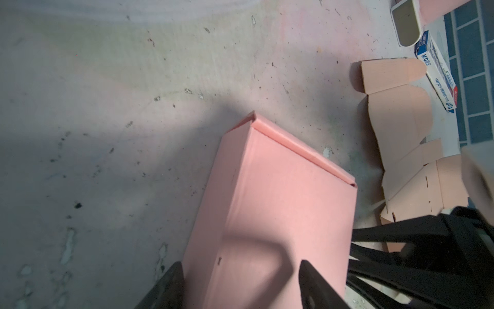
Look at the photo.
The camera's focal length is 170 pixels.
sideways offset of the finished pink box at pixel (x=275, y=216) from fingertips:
2 cm right
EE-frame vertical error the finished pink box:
2 cm up
